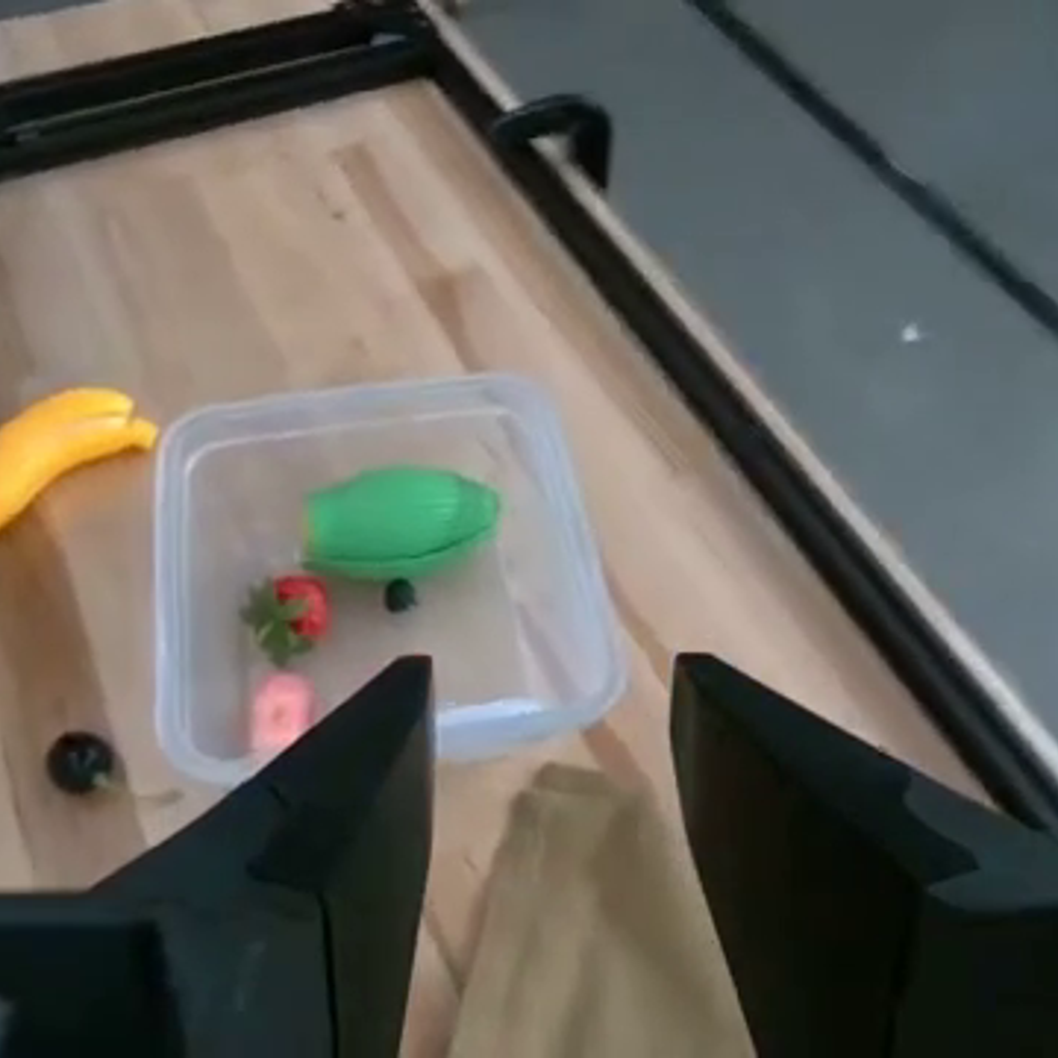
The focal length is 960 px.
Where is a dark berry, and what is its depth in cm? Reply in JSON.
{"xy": [80, 762], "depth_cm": 37.6}
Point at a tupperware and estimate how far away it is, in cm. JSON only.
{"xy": [542, 636], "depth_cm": 43.0}
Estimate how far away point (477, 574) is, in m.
0.445
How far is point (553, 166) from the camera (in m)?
0.594
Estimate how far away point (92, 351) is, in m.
0.513
